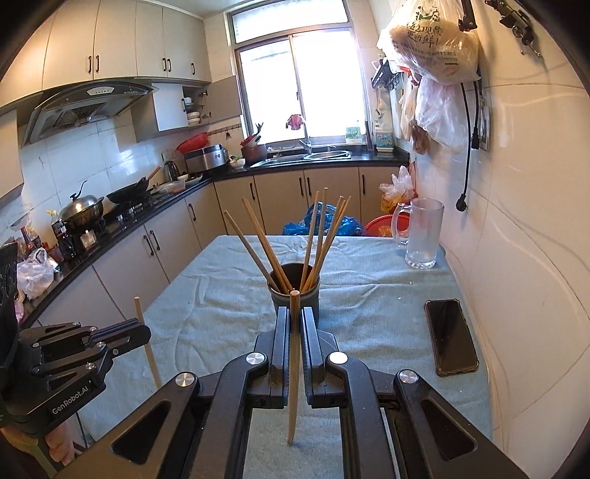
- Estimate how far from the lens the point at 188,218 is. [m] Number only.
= 1.404
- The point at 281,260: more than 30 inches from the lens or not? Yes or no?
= no
